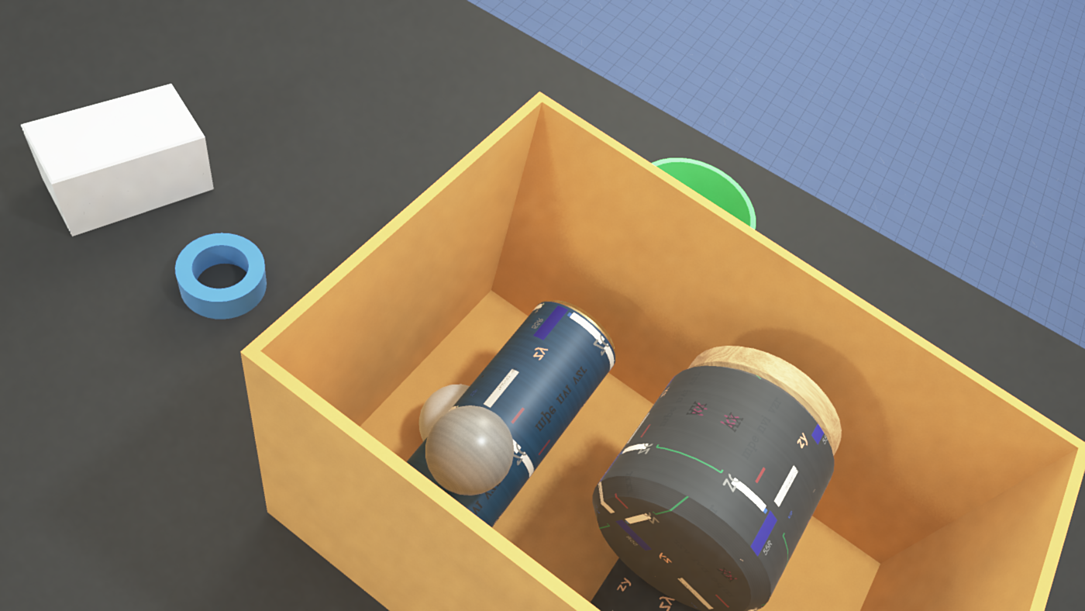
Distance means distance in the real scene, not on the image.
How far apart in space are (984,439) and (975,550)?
5.3cm

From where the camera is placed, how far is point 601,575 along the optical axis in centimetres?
47.5

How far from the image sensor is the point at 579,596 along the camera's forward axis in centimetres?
29.8

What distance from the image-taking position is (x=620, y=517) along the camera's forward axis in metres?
0.375

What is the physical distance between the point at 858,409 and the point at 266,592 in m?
0.315

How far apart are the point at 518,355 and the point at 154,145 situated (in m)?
0.261

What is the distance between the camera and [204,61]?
629 millimetres

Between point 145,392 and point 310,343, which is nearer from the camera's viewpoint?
point 310,343

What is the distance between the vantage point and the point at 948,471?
43.2cm

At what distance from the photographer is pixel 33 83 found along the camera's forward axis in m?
0.587

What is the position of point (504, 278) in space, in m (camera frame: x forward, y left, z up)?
(0.548, 0.024, 0.017)

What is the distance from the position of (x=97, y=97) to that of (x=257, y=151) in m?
0.115

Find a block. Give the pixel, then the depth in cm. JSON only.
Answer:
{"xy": [120, 157], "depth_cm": 50.6}

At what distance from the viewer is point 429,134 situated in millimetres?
634

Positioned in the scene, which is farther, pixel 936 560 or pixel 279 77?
pixel 279 77

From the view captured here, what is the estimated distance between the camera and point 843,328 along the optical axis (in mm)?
411

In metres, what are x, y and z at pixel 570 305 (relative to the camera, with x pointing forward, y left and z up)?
(0.454, -0.014, 0.000)

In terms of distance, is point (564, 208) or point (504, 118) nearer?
point (564, 208)
